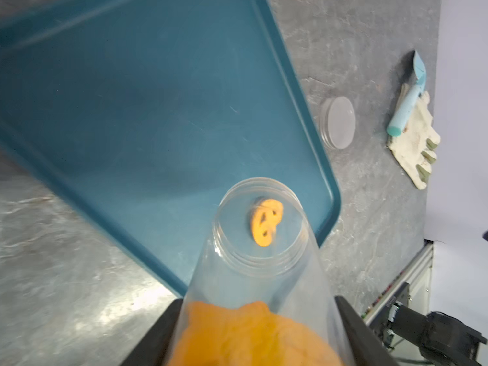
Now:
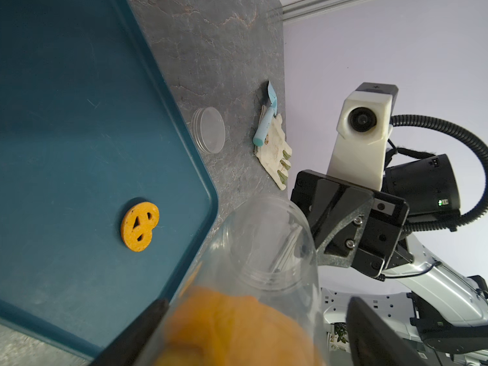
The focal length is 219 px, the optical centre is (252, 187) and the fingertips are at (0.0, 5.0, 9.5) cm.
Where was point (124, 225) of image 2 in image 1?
[253, 219]
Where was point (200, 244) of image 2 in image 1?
[319, 245]
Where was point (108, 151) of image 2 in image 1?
[243, 153]
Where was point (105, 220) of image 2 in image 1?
[238, 213]
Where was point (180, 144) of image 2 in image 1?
[306, 141]
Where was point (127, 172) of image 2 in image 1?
[257, 170]
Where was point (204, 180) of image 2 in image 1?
[327, 178]
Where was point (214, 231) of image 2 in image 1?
[333, 234]
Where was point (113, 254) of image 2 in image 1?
[242, 245]
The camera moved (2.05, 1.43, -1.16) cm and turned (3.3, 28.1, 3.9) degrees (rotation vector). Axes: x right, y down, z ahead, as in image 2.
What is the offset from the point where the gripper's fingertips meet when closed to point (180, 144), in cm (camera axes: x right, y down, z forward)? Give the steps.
Same point in image 1: (306, 141)
Lens distortion: small
With the camera's turn undone = (306, 141) rotated by (-3.3, -28.1, -3.9) degrees = (194, 154)
Disparity in x = 194 - 180 = 14 px
Pixels from centre = 194 - 252 = -58 px
Depth = (focal length · move right - pixels from centre · move ahead) / disparity = (219 · 2.05 - (-58) · (-1.16)) / 14 = (448.95 - 67.28) / 14 = 381.67 / 14 = 27.3 cm
Right of the camera ≈ -9.0 cm
Down from the camera ≈ -5.0 cm
From the fingertips = (right, down, depth) - fingertips = (-9.0, -5.0, 27.3) - (0.0, 5.0, 9.5) = (-9.0, -10.0, 17.8) cm
Between the fingers? no
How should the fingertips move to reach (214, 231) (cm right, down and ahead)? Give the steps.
Same point in image 1: (333, 234)
Lens distortion: small
With the camera's turn undone = (333, 234) rotated by (-3.3, -28.1, -3.9) degrees = (226, 243)
Disparity in x = 226 - 214 = 12 px
Pixels from centre = 226 - 252 = -26 px
Depth = (focal length · move right - pixels from centre · move ahead) / disparity = (219 · 2.05 - (-26) · (-1.16)) / 12 = (448.95 - 30.16) / 12 = 418.79 / 12 = 34.9 cm
Right of the camera ≈ -6.2 cm
Down from the camera ≈ 6.5 cm
From the fingertips = (right, down, depth) - fingertips = (-6.2, 6.5, 34.9) - (0.0, 5.0, 9.5) = (-6.2, 1.5, 25.4) cm
Between the fingers? no
